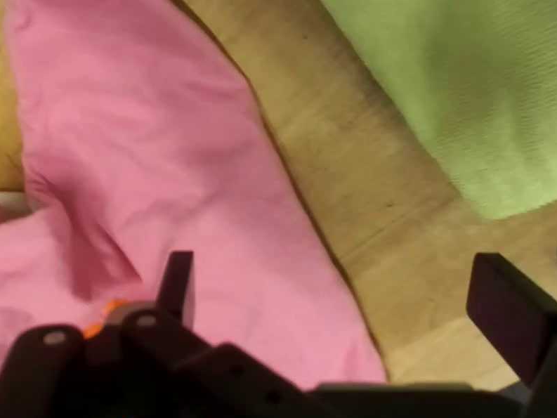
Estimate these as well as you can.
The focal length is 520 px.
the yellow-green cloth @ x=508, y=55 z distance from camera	21 cm
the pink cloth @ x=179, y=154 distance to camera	25 cm
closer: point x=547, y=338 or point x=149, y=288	point x=547, y=338
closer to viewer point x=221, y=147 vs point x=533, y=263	point x=221, y=147
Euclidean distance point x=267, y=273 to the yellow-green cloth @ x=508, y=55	15 cm
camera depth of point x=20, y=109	24 cm
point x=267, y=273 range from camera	28 cm
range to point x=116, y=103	23 cm
